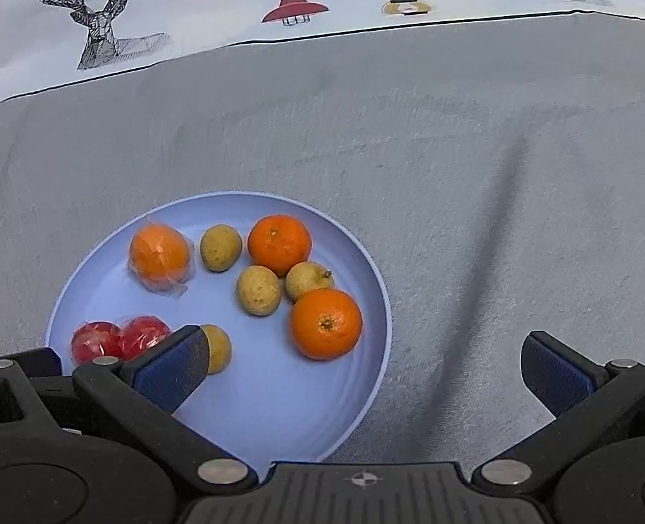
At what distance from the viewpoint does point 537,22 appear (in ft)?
1.656

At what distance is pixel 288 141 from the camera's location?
1.276ft

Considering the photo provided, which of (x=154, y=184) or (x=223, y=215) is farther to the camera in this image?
(x=154, y=184)

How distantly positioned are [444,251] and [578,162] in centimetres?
15.4

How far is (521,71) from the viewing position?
0.436 meters

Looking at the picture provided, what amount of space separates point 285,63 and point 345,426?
369 mm

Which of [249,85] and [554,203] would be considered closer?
[554,203]

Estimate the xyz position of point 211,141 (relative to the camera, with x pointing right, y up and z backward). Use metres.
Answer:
(-0.096, 0.101, -0.397)

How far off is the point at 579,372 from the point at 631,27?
0.651 meters

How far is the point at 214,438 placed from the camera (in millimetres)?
240

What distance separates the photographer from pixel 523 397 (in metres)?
0.238

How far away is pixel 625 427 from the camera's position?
69mm

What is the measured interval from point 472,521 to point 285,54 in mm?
495

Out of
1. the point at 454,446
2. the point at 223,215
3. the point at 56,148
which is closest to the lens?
the point at 454,446

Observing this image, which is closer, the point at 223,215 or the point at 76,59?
the point at 223,215

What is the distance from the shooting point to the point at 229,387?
0.847 feet

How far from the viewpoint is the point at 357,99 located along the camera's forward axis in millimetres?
416

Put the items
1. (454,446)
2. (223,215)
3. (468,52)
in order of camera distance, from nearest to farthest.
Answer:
1. (454,446)
2. (223,215)
3. (468,52)

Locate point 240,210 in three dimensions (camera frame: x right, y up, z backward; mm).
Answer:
(-55, 34, -318)

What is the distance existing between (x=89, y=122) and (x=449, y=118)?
1.130 feet

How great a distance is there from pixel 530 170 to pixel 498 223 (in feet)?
0.222

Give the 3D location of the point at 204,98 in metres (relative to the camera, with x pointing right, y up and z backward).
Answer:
(-0.115, 0.153, -0.435)

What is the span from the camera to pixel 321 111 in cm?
40.8
